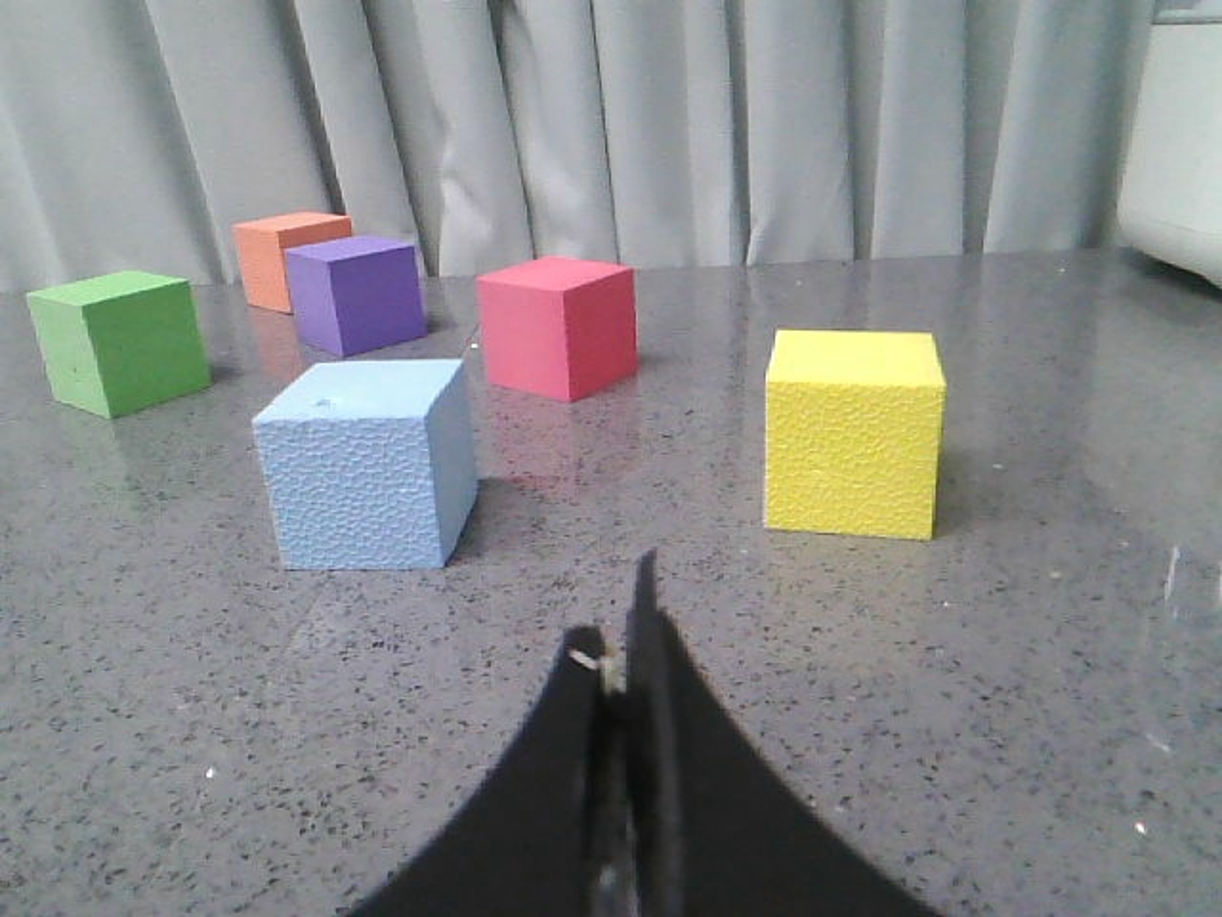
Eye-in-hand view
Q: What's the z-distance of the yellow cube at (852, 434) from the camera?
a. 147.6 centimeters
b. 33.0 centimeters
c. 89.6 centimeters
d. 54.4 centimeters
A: b.
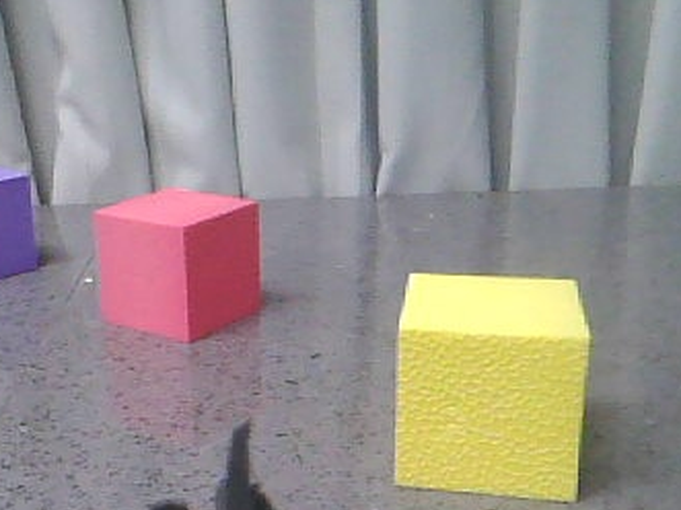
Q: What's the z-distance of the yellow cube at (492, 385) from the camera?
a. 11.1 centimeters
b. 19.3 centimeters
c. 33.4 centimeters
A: c.
